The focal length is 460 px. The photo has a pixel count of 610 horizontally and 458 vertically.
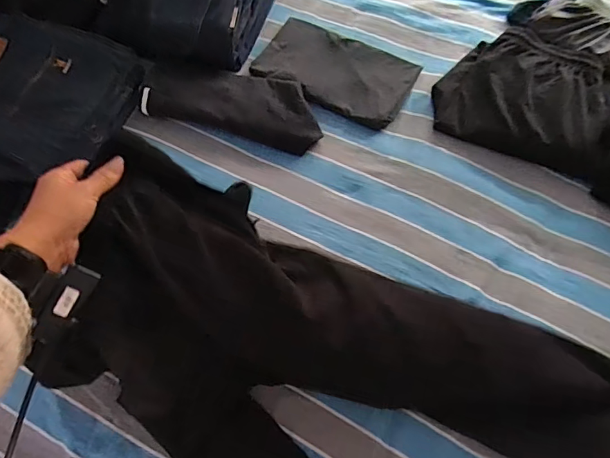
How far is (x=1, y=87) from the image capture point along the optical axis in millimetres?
780

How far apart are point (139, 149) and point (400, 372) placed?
0.446 m

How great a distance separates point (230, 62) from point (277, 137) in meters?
0.194

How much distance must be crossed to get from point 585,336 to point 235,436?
50.9 centimetres

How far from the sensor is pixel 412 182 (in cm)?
79.6

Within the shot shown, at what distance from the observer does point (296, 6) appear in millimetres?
1013

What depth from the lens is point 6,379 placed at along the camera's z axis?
1.208ft

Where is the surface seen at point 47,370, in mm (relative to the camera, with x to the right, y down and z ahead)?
(-290, 160, 521)

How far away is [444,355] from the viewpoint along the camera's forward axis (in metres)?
0.637

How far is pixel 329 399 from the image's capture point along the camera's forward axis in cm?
64.6

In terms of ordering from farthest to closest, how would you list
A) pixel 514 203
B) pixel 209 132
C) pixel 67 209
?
pixel 209 132
pixel 514 203
pixel 67 209

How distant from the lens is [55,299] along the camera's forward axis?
40.3 centimetres

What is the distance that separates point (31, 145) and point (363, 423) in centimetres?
65.9

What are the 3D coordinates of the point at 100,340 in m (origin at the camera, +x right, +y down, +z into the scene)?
(-0.229, 0.125, 0.518)

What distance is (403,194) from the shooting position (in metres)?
0.789

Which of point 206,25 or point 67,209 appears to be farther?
point 206,25

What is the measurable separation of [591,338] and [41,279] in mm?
697

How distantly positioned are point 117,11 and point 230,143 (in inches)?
14.30

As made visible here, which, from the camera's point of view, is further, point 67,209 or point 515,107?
point 515,107

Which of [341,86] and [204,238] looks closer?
[204,238]

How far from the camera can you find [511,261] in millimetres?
740

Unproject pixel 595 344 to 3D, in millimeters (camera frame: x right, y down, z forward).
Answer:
(410, 164, 657)

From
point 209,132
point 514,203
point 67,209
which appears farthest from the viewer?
point 209,132
